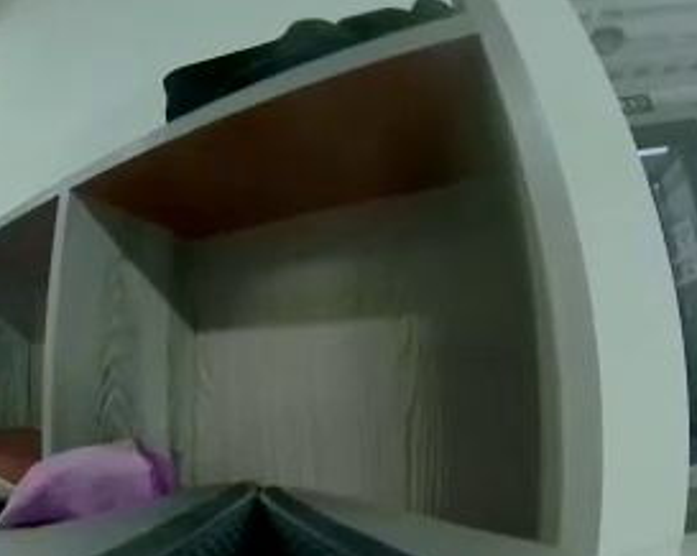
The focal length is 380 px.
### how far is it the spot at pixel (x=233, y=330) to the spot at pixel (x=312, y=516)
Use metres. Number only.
0.232

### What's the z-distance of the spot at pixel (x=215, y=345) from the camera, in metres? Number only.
0.302

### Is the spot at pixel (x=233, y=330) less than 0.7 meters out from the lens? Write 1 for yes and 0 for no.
1

